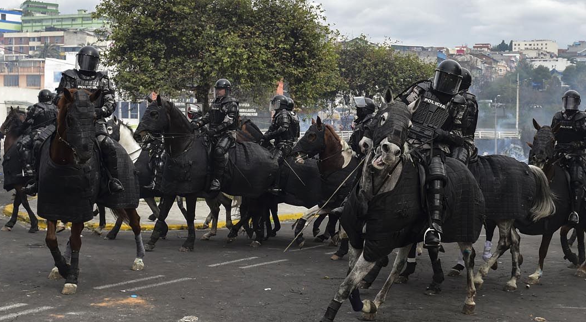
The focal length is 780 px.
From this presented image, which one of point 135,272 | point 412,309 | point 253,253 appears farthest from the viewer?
point 253,253

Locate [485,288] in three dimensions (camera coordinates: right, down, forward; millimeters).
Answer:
(2597, 1733, 10367)

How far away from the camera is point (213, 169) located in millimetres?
13589

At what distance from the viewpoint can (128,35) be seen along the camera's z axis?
2626 centimetres

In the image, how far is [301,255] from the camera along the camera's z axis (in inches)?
519

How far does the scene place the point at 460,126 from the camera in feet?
32.2

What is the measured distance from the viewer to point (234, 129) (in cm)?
1393

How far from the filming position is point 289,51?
27689 millimetres

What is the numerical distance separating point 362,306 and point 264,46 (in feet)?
63.3

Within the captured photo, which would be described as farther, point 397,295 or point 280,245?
point 280,245

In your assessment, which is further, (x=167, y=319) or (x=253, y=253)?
(x=253, y=253)

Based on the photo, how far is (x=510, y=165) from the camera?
10.0 m

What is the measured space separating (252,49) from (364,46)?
2398cm

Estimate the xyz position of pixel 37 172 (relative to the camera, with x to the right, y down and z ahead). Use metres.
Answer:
(-3.21, 0.15, 10.47)

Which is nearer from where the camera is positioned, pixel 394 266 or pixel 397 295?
pixel 394 266

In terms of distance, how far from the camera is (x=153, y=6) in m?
26.2

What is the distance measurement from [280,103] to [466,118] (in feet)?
17.7

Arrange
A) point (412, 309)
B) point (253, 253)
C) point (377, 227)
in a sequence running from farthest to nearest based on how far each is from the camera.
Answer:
1. point (253, 253)
2. point (412, 309)
3. point (377, 227)

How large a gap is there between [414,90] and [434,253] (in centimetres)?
199

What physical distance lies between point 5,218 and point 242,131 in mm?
5408

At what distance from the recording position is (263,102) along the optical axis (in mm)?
31718

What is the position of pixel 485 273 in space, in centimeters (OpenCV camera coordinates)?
(254, 149, 1015)

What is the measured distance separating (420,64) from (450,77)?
41.8 m
